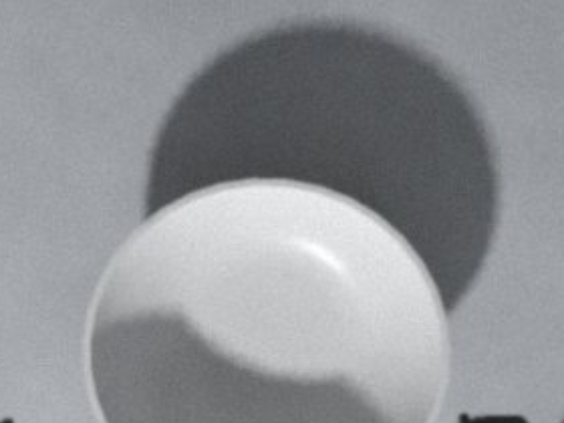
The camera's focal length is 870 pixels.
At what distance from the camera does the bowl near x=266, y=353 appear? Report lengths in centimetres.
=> Approximately 38.3 cm.
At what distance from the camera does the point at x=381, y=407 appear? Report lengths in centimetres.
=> Approximately 37.3 cm.
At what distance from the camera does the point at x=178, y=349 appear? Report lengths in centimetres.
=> Approximately 38.2 cm.
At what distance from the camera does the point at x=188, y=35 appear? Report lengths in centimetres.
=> Approximately 36.0 cm.
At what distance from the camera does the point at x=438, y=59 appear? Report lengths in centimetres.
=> Approximately 36.2 cm.
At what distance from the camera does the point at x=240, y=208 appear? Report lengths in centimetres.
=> Approximately 35.5 cm.
